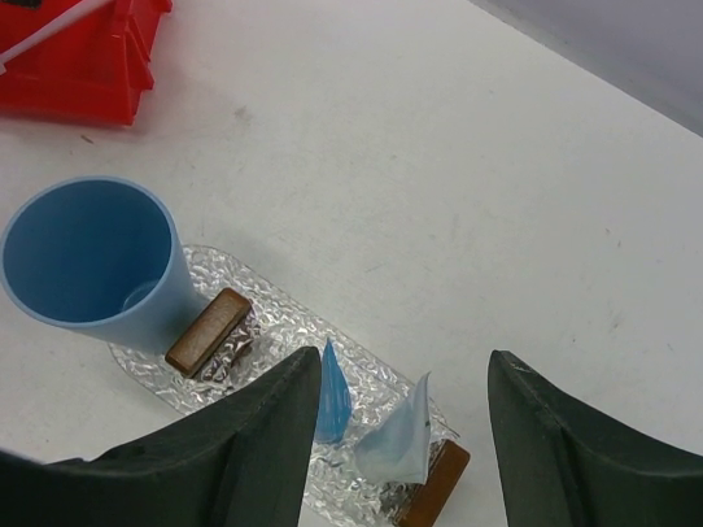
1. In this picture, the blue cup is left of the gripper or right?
Left.
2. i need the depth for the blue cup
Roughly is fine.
324 millimeters.
